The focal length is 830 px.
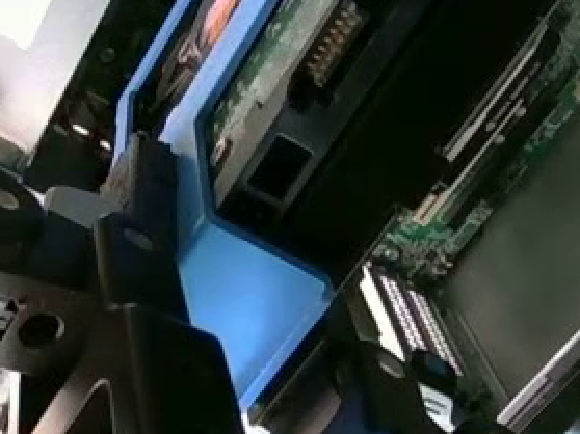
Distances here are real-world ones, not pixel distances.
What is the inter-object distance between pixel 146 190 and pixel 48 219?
0.027 meters

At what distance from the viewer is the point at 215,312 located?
0.130 metres

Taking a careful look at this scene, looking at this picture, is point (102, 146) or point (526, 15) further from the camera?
point (102, 146)

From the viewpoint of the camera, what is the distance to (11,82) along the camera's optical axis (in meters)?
0.295

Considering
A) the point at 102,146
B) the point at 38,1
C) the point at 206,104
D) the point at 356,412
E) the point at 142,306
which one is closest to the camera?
the point at 142,306

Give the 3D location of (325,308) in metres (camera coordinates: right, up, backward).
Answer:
(0.005, -0.015, -0.133)

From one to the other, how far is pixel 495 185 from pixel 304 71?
384 millimetres

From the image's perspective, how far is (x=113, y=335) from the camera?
0.092 metres

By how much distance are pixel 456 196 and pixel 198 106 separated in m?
0.352

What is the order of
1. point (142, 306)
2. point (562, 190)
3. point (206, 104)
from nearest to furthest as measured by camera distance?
point (142, 306), point (206, 104), point (562, 190)

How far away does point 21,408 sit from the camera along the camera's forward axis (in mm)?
101

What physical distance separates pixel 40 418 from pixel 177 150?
0.069 meters

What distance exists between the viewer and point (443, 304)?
503 mm

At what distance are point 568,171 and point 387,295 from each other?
114mm

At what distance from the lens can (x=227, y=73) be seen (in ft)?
0.507

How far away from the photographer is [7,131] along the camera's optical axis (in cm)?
30.3

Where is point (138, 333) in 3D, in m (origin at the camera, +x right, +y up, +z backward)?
(-0.017, -0.013, -0.090)

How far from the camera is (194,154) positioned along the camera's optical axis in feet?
0.477

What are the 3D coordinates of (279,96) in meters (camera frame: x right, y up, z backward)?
(-0.002, 0.018, -0.128)

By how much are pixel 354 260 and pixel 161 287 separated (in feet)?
0.130

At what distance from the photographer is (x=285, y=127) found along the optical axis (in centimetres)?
12.5

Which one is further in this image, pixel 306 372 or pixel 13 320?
pixel 306 372

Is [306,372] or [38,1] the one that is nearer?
[306,372]
